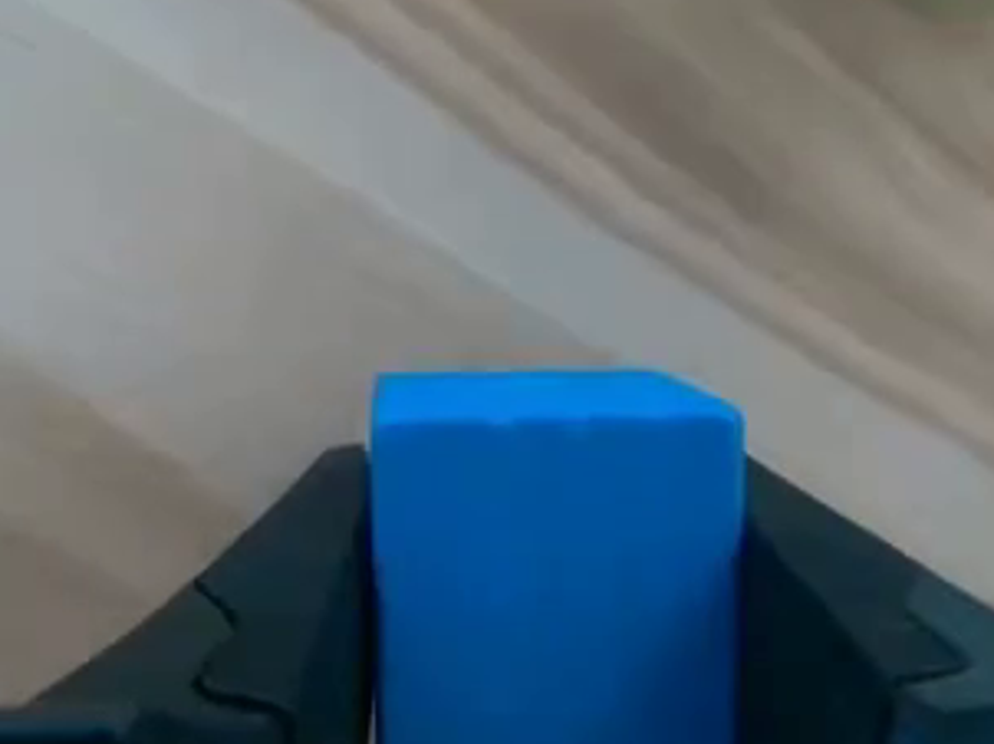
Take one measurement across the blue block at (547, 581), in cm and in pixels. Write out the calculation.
Actual span ~ 2.8 cm
Edges: (376, 581), (735, 581)
Span in the image = 735 - 376 = 359 px
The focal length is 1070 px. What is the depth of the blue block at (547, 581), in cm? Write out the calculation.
Distance = focal length * actual span / span in the image = 1070 * 2.8 / 359 = 8.3 cm
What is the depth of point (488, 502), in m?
0.083
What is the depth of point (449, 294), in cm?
12.4
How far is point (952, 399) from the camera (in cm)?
12.6
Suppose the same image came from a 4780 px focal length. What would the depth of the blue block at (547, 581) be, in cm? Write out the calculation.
Distance = focal length * actual span / span in the image = 4780 * 2.8 / 359 = 37.3 cm
